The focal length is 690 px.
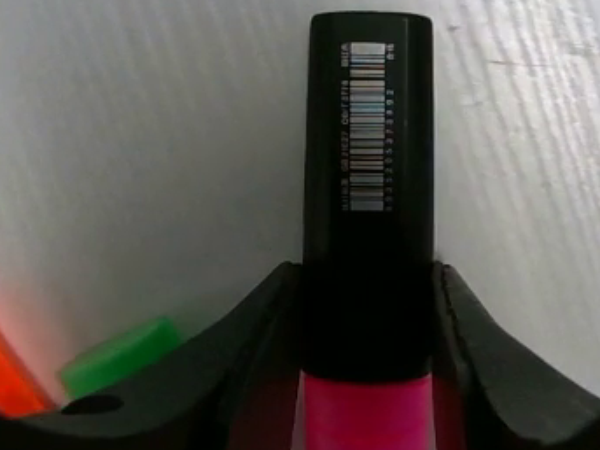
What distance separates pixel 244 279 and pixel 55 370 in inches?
1.91

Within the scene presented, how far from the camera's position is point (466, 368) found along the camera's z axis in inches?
3.50

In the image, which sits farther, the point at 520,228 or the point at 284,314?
the point at 520,228

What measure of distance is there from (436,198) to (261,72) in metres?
0.04

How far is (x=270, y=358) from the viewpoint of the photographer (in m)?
0.10

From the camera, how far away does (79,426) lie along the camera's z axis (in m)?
0.07

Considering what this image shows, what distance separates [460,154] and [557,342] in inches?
1.91

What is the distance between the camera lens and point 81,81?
149mm

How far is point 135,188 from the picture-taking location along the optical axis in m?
0.15

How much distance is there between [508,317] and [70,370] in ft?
0.31

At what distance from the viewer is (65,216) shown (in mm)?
156

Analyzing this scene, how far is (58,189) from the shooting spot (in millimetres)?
155

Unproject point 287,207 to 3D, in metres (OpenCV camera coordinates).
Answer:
(-0.002, -0.004, 0.150)

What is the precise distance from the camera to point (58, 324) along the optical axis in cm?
16.2

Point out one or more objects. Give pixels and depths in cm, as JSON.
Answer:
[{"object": "pink marker", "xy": [369, 177], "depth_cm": 13.3}]

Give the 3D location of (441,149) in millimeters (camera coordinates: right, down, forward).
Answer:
(30, -16, 143)

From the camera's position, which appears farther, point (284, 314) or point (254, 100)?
point (254, 100)

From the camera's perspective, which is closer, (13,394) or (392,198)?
(392,198)
